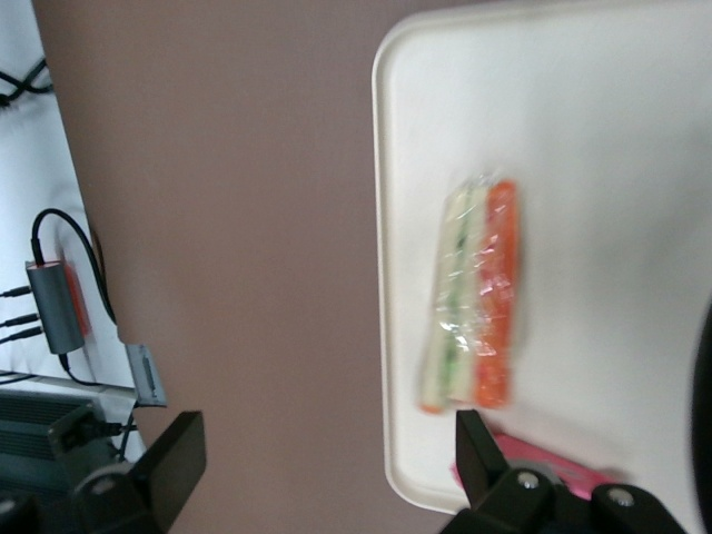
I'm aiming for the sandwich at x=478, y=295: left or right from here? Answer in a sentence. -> From the hand's current position, the sandwich at x=478, y=295 is to the right.
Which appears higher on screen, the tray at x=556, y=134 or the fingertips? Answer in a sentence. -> The tray at x=556, y=134 is higher in the photo.
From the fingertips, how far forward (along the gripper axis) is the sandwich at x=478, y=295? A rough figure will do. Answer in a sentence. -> Moving straight along its axis, the tool tip reaches the level of the sandwich at x=478, y=295 after 15 centimeters.
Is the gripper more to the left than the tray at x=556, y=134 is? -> Yes.
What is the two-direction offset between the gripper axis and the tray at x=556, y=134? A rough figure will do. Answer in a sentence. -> To center the tray at x=556, y=134 on the tool axis, the gripper moves 13 centimeters to the right and 12 centimeters up.
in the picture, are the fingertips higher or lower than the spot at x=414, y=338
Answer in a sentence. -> The fingertips are lower in the picture.
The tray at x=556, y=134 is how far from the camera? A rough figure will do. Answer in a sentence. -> As far as I can tell, the tray at x=556, y=134 is 27 centimeters from the camera.
